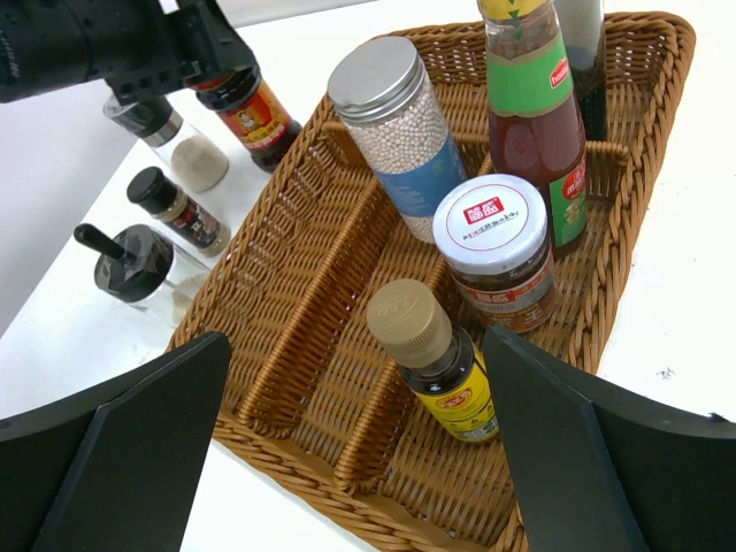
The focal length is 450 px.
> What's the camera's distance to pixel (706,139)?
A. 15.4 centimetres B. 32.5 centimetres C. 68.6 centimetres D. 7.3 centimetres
B.
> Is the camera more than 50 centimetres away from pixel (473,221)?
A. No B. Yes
A.
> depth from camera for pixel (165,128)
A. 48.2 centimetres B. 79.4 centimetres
A.
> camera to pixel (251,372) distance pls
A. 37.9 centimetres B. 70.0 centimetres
A.
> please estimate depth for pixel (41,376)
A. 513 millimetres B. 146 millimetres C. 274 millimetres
A.
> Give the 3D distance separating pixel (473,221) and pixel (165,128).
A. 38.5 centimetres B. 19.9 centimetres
A.
